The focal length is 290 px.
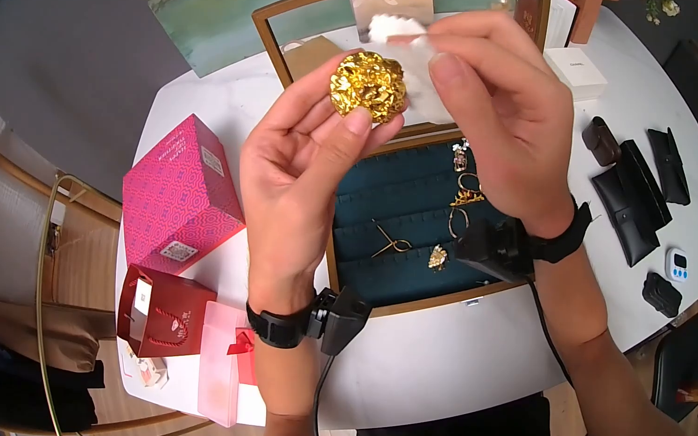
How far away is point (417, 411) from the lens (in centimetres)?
32.4

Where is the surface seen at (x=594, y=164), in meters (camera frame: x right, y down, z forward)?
(0.426, -0.095, 0.360)

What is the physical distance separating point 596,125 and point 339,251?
0.481 meters

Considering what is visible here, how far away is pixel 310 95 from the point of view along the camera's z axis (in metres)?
0.156

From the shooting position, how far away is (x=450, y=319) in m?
0.361

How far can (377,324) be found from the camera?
37.9 centimetres

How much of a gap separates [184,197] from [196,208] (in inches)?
1.47

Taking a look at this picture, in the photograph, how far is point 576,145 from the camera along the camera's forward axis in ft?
1.267

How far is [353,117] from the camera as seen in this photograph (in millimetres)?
148

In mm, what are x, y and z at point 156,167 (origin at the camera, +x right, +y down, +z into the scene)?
(-359, -91, 437)

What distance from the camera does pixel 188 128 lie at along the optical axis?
1.458 feet

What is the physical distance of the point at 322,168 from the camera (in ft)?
0.477

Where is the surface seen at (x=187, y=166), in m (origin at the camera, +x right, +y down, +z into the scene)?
(-0.264, -0.081, 0.408)

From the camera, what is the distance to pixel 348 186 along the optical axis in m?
0.430
